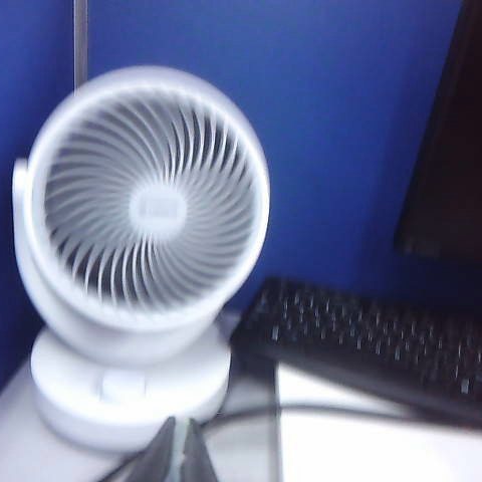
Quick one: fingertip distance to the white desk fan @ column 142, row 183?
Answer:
~27.3 cm.
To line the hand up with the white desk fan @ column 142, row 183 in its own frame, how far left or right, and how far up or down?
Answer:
5.7 cm to the left, then 5.0 cm down.
